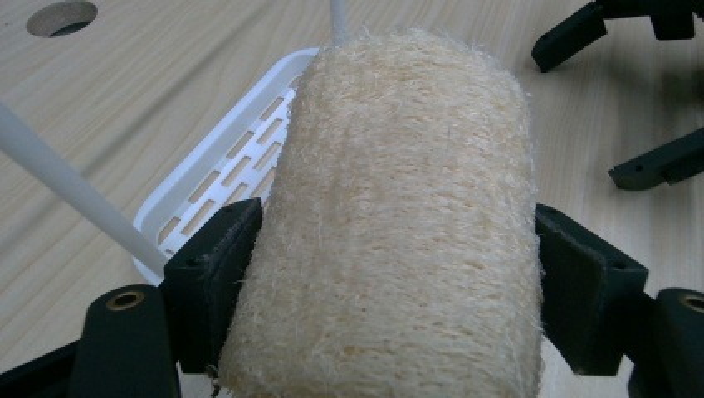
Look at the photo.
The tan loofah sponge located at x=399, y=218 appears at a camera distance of 6.0 cm.
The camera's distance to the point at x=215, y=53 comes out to 24.9 cm.
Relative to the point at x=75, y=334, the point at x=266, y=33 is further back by 11.0 cm.
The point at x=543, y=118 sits 21.9 cm from the camera.
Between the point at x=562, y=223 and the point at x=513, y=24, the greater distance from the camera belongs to the point at x=513, y=24.
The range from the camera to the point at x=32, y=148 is 8.2 cm.
